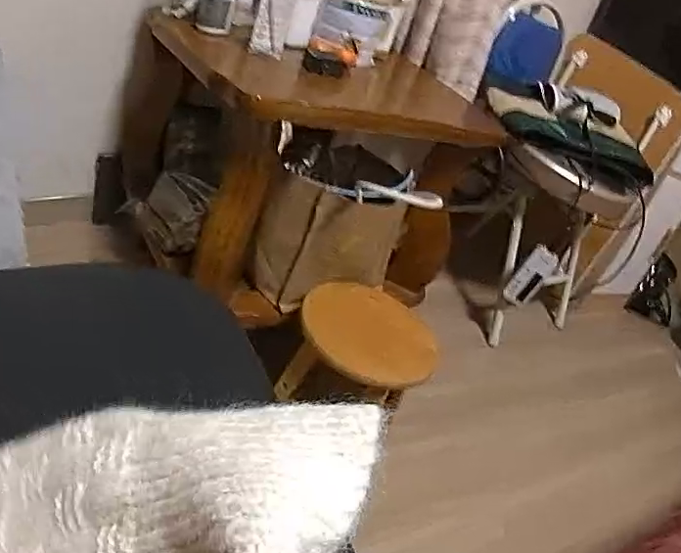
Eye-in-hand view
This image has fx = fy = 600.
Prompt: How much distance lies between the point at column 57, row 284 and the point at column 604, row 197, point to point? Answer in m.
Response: 1.210 meters.

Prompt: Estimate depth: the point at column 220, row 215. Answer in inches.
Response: 37.6 inches.

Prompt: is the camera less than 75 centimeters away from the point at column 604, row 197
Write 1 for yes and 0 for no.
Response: 0

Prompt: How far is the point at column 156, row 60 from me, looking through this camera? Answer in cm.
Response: 117.6 centimeters.

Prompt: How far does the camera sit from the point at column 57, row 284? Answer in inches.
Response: 16.5 inches.

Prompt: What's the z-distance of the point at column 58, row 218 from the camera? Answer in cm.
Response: 130.7 centimeters.

